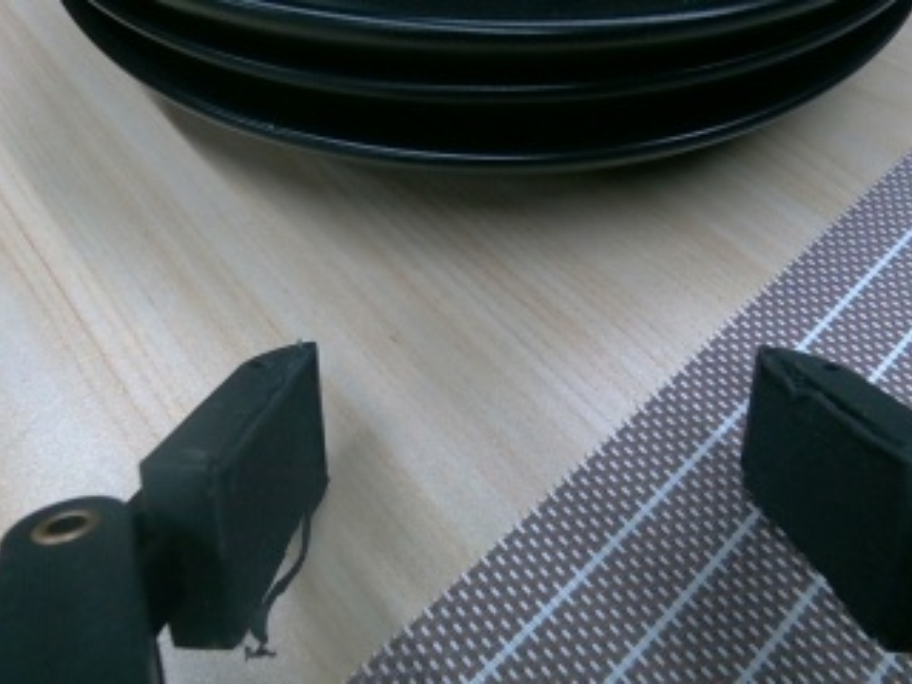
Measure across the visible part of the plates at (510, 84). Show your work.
True span ≈ 12.7 cm
Endpoints: (146, 84), (833, 84)
Span in the image = 833 − 146 = 687 px
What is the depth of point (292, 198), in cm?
13.6
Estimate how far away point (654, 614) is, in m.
0.093
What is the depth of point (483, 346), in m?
0.117
